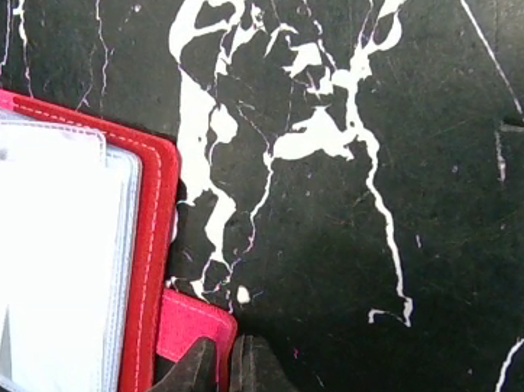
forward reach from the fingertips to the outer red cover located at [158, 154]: 3.5 cm
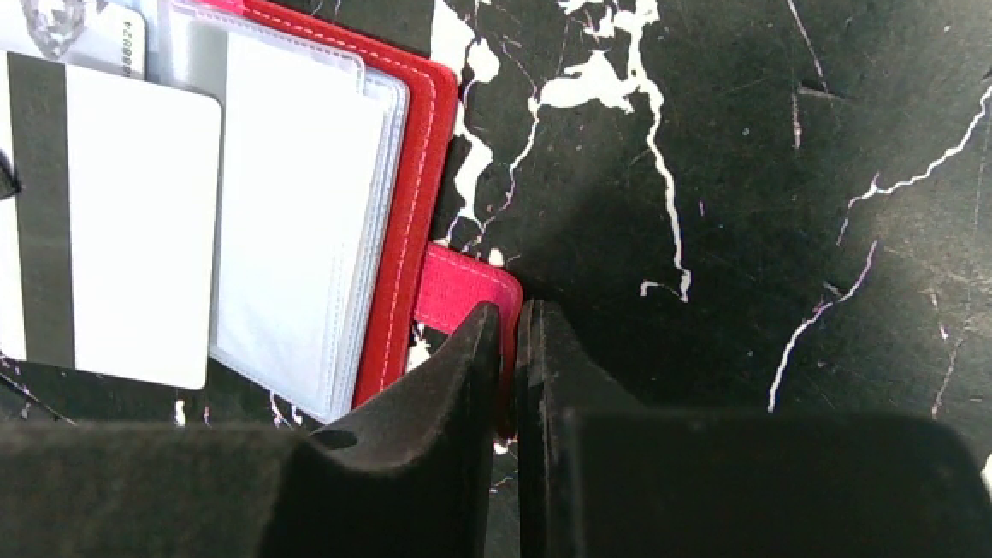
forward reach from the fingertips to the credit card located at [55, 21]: 6.9 cm
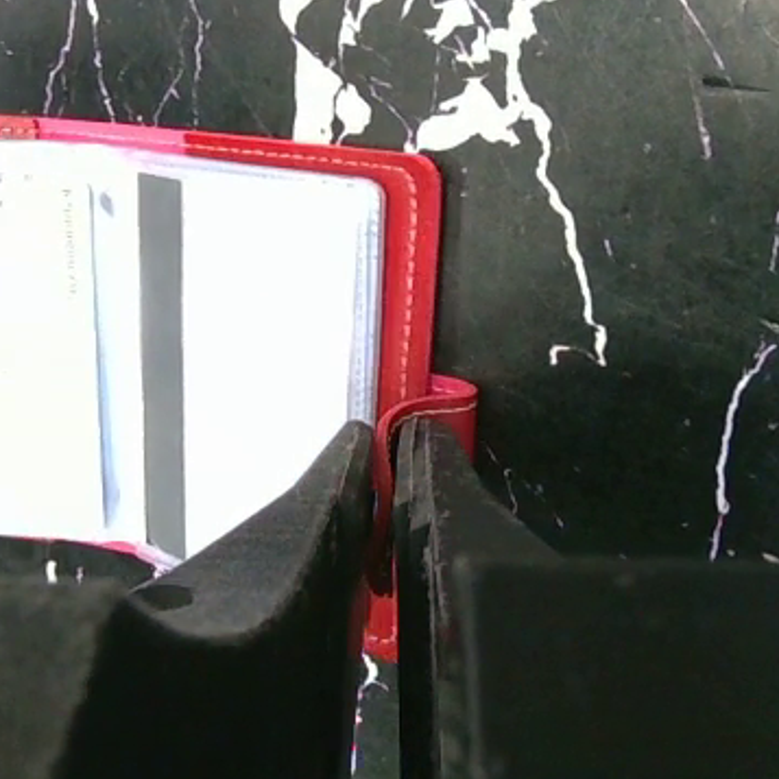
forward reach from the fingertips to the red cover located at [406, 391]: 1.3 cm
